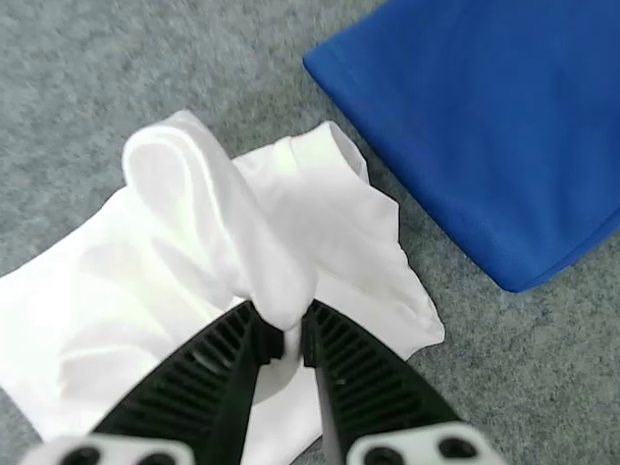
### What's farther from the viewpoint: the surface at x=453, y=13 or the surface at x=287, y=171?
surface at x=453, y=13

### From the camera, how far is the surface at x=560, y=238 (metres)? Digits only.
0.191

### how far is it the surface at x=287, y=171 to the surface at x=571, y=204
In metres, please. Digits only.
0.119

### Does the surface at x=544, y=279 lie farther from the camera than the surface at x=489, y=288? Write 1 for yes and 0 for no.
0

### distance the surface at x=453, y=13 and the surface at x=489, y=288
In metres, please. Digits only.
0.131

